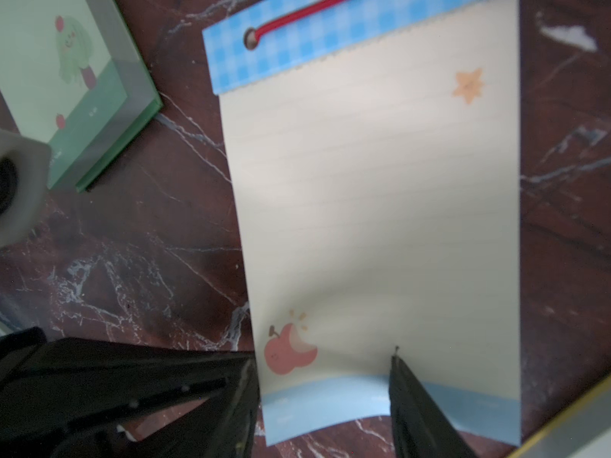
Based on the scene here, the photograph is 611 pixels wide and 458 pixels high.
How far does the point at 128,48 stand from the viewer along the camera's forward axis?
123 mm

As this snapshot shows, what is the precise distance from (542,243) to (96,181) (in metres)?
0.223

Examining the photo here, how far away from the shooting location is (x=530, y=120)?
0.073 meters

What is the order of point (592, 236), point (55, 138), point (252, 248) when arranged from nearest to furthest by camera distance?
point (592, 236) < point (252, 248) < point (55, 138)

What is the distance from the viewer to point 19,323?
260mm

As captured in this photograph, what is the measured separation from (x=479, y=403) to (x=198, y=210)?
5.65 inches

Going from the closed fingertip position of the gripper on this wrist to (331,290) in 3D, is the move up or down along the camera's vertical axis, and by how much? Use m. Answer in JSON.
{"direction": "up", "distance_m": 0.027}

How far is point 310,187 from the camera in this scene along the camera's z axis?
0.097 meters

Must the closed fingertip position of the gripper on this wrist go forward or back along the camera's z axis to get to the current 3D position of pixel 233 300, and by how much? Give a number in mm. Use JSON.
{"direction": "forward", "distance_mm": 44}

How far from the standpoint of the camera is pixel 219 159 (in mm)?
123

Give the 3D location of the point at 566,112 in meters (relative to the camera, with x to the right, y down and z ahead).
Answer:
(0.075, -0.031, 0.069)

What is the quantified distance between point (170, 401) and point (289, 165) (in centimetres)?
8.9

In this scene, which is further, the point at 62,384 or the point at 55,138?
the point at 55,138

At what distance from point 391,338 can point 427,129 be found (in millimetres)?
71

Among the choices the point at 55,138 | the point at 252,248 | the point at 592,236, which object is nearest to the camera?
the point at 592,236

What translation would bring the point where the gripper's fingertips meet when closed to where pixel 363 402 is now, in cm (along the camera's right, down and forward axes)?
(1.8, 1.7, 1.0)

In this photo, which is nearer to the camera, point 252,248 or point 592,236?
point 592,236

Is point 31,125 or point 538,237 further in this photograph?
point 31,125

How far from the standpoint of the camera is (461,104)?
0.074 m

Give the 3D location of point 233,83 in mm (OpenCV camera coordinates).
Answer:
(-29, -55, 105)

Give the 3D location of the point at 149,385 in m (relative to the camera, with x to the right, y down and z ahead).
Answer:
(-0.052, 0.049, 0.090)

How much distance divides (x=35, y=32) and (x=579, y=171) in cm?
23.4

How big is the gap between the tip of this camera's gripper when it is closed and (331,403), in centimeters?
2.5

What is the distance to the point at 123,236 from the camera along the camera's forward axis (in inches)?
6.52

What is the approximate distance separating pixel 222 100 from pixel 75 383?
0.349 ft

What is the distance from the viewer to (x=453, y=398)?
9.3cm

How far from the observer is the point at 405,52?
76 millimetres
